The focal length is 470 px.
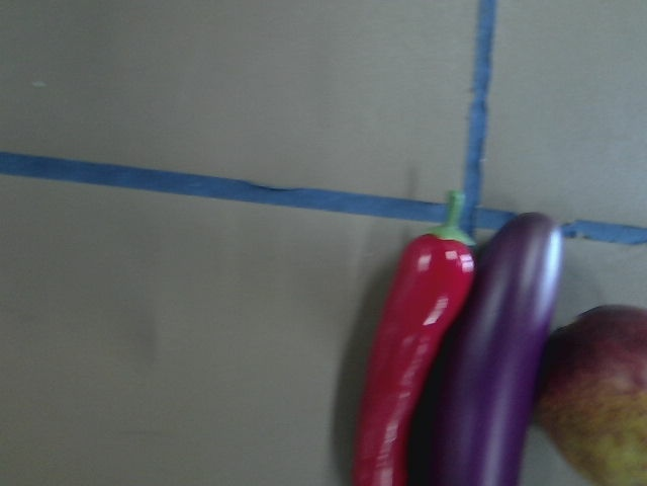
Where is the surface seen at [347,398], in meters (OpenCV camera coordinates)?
(0.012, 0.074, 0.228)

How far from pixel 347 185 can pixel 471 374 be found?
4.04 inches

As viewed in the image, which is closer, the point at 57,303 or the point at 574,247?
the point at 57,303

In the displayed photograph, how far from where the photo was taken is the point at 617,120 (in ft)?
0.813

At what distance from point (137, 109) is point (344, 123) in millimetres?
97

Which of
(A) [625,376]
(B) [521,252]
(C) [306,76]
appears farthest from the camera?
(C) [306,76]

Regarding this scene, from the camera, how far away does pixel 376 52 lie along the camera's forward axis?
23.3cm

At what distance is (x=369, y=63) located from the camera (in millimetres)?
232

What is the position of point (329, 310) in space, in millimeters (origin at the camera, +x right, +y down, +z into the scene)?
(3, 32, 228)

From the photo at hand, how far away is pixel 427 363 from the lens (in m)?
0.206

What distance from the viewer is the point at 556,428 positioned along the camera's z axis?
200 mm

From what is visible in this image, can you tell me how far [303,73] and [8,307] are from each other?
0.572ft

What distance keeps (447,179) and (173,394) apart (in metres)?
0.168

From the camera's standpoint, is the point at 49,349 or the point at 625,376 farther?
the point at 49,349

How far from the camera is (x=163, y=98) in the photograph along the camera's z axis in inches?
8.66

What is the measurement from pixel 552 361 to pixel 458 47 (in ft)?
0.518

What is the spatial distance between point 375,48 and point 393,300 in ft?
0.408

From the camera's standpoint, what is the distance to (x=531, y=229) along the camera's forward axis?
0.211 meters

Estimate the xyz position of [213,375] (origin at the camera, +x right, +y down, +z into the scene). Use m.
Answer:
(-0.052, 0.061, 0.221)

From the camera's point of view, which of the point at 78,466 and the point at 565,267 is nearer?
the point at 78,466

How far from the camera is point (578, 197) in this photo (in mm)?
244

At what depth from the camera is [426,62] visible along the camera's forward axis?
0.236 meters

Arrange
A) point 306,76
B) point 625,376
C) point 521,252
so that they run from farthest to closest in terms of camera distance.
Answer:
1. point 306,76
2. point 521,252
3. point 625,376
